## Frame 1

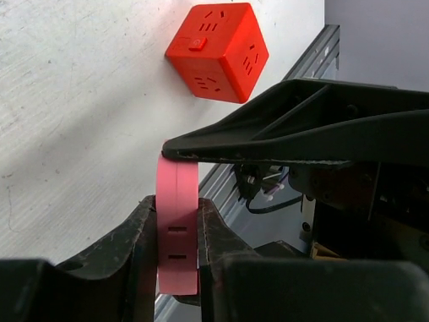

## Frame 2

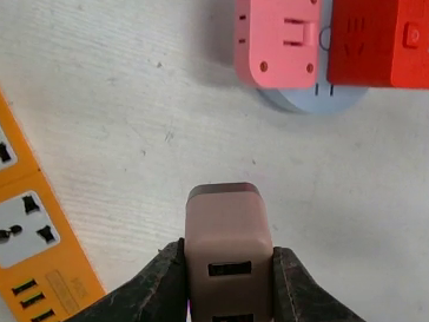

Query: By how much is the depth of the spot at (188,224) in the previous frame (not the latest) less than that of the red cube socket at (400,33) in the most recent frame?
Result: 13.4 cm
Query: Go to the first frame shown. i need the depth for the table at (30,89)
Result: 19.3 cm
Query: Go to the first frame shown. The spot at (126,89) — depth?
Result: 25.6 cm
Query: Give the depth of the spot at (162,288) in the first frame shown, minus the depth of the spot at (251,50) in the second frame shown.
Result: -16.5 cm
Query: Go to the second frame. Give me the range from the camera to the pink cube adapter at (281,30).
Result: 27.3 cm
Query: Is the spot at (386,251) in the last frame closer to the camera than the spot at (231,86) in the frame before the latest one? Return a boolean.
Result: false
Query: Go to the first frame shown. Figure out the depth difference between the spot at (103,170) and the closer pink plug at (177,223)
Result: 13.1 cm
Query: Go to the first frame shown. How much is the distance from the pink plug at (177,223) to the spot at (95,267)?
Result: 5.4 cm
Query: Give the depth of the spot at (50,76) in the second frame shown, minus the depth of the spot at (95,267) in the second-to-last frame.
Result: 20.4 cm
